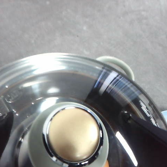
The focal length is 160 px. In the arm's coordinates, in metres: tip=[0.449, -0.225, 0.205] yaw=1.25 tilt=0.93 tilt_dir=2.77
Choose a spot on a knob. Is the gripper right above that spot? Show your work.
Knob: at (73, 134)
Where the gripper would land: (67, 115)
Gap right in the image ≈ 0.004 m
Gap up in the image ≈ -0.016 m
Image right, in the arm's axes = (cos(yaw), sin(yaw)) = (cos(1.25), sin(1.25)) = (0.315, 0.949)
Image up, in the arm's axes = (-sin(yaw), cos(yaw)) = (-0.949, 0.315)
Move = gap right × image right + gap up × image up = 0.004 × (0.315, 0.949) + (-0.016) × (-0.949, 0.315) = (0.016, -0.001) m
Target = tip + move = (0.449, -0.225) + (0.016, -0.001) = (0.465, -0.226) m
Distance to move = √(0.016² + (-0.001)²) = 0.016 m
Lined up (within 0.02 m)? 0.016 < 0.02, so yes
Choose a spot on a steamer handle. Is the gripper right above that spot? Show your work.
Steamer handle: at (117, 64)
Where the gripper would land: (67, 115)
Gap right in the image ≈ 0.085 m
Gap up in the image ≈ 0.113 m
Image right, in the arm's axes = (cos(yaw), sin(yaw)) = (cos(1.25), sin(1.25)) = (0.315, 0.949)
Image up, in the arm's axes = (-sin(yaw), cos(yaw)) = (-0.949, 0.315)
Move = gap right × image right + gap up × image up = 0.085 × (0.315, 0.949) + 0.113 × (-0.949, 0.315) = (-0.080, 0.116) m
Target = tip + move = (0.449, -0.225) + (-0.080, 0.116) = (0.369, -0.109) m
Distance to move = √((-0.080)² + 0.116²) = 0.141 m
Lined up (within 0.02 m)? 0.141 ≥ 0.02, so no
